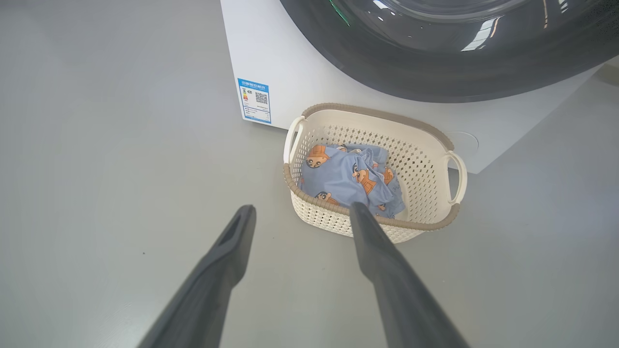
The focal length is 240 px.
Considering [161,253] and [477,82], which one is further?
[161,253]

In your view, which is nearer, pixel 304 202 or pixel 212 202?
pixel 304 202

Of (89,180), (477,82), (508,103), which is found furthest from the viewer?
(89,180)

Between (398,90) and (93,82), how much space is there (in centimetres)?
75.6

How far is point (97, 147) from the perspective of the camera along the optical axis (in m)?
0.51

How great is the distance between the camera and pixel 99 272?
1.273ft

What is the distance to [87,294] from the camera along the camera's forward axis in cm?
36.9

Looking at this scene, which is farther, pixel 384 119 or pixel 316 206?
pixel 384 119

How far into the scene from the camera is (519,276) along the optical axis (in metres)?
0.44

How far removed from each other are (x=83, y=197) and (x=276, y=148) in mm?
391

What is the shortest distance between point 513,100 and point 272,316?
1.717ft

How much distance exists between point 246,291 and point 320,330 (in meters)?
0.13

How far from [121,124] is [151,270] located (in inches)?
14.03

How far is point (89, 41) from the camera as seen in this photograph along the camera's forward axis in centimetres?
70.3

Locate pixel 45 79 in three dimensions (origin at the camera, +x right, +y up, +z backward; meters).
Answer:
(-0.706, 0.238, -0.606)

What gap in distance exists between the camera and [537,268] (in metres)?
0.45

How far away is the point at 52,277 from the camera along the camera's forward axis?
1.232 ft

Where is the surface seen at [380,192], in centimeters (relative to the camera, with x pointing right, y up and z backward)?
(13.0, -4.3, -42.4)

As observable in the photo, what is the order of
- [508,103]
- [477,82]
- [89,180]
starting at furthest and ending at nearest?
1. [89,180]
2. [508,103]
3. [477,82]

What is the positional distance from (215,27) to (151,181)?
580mm

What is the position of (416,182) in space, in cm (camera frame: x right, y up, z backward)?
(22.0, -3.1, -48.2)

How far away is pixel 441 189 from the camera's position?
1.336 feet

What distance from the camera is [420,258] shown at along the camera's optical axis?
1.459 feet
